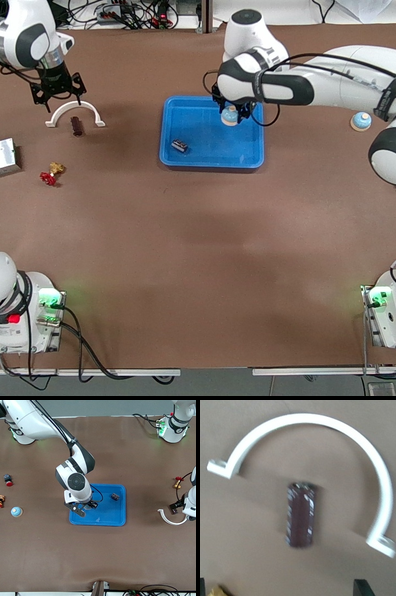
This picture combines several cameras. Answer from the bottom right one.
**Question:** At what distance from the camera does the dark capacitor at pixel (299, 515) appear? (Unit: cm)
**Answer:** Close to 24.2 centimeters.

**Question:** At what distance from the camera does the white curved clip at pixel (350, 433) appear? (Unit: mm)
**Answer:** Looks like 217 millimeters.

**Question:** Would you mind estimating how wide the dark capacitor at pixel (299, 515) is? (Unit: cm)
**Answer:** I'd say 2.6 centimeters.

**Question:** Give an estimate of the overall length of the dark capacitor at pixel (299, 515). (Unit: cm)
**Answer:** close to 6.6 centimeters

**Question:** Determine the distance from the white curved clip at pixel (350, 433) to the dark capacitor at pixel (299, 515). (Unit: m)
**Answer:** Just about 0.088 meters.

